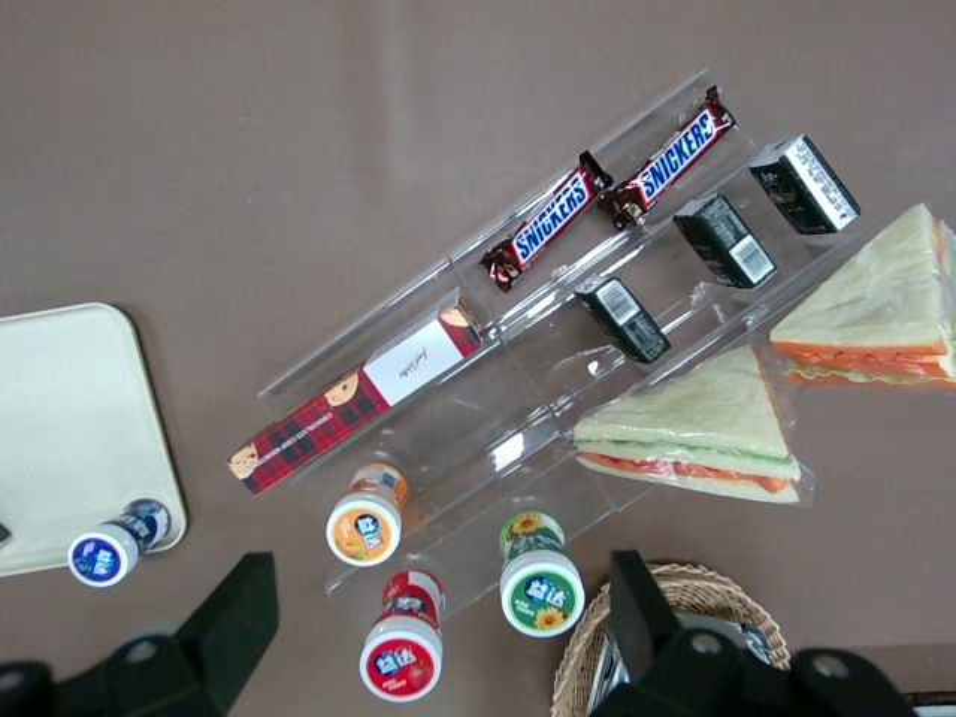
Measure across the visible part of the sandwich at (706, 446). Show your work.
Physical size ≈ 11.1 cm
Endpoints: (624, 477), (778, 420)
Size in pixels = √((778 - 624)² + (477 - 420)²) = 164 px
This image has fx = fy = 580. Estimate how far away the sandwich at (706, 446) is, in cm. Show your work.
Depth = focal length · physical size / size in pixels = 580 · 11.1 / 164 = 39.3 cm
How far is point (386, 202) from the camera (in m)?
0.552
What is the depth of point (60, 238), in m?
0.557
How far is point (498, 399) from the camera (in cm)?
58.0
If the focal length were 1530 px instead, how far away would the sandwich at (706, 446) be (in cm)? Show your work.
Depth = focal length · physical size / size in pixels = 1530 · 11.1 / 164 = 103.6 cm
